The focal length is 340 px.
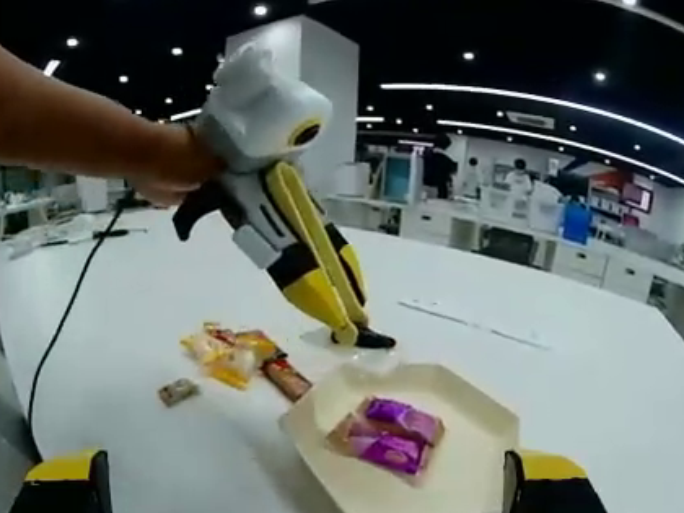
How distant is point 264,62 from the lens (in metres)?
0.190

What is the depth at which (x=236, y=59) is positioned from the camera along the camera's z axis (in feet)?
0.616

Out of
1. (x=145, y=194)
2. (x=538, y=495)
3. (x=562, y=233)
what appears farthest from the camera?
(x=562, y=233)

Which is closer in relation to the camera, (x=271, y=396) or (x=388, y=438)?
(x=388, y=438)

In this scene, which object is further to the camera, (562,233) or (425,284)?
(562,233)

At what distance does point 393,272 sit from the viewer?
81.0 cm

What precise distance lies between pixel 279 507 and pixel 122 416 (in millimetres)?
184

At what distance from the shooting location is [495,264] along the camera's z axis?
1020 mm

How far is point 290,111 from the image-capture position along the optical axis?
20.5 centimetres

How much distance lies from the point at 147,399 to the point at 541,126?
6.762 meters

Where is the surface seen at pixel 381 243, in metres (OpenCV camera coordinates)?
(0.132, -0.044, 1.136)

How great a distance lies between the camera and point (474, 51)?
358.7 centimetres

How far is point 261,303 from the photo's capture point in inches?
22.51

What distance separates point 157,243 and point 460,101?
5.973 m

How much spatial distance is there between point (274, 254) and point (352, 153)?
11.795ft

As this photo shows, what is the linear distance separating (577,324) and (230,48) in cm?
387.5

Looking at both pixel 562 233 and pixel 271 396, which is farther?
pixel 562 233

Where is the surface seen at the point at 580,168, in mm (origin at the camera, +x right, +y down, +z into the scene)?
(4637, -1864, 5369)

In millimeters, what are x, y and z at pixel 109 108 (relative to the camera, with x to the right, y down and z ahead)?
(-177, -126, 210)

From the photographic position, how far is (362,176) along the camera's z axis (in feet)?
9.569

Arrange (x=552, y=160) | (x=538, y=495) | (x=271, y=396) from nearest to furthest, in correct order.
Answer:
1. (x=538, y=495)
2. (x=271, y=396)
3. (x=552, y=160)

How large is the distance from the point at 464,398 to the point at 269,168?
0.940ft

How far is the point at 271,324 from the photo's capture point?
1.621 feet
